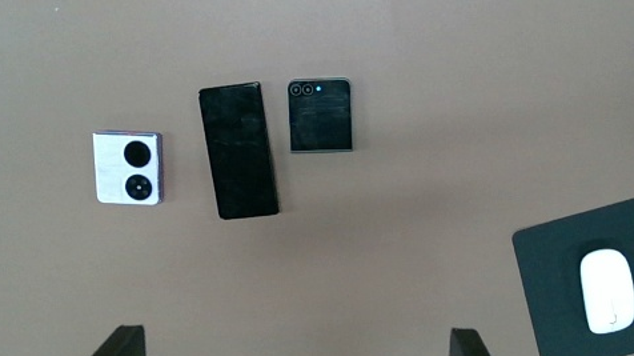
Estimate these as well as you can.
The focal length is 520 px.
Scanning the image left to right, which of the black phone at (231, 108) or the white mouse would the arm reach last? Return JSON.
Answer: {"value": "the white mouse"}
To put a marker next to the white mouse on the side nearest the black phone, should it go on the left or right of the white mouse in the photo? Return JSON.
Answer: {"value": "left"}
